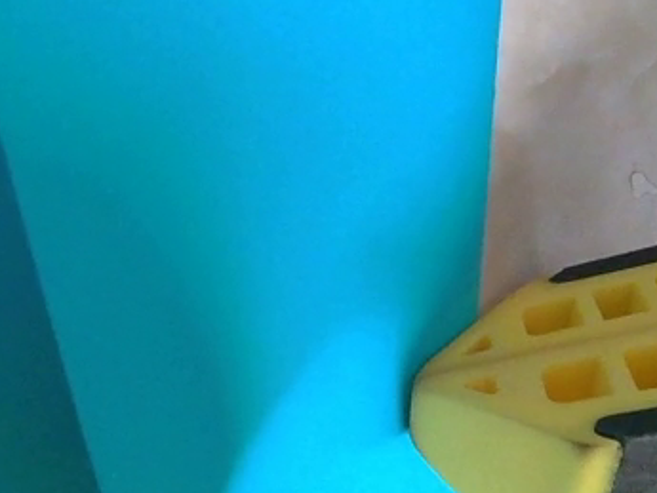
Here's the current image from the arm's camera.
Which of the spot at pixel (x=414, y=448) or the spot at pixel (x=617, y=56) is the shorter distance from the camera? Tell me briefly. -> That would be the spot at pixel (x=414, y=448).
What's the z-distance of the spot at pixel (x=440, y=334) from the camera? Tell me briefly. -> 14.1 centimeters.
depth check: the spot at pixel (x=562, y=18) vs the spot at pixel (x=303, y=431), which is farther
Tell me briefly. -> Probably the spot at pixel (x=562, y=18).
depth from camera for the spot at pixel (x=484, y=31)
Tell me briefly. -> 13.2 centimeters or so.
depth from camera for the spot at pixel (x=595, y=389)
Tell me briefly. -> About 12.4 centimeters.
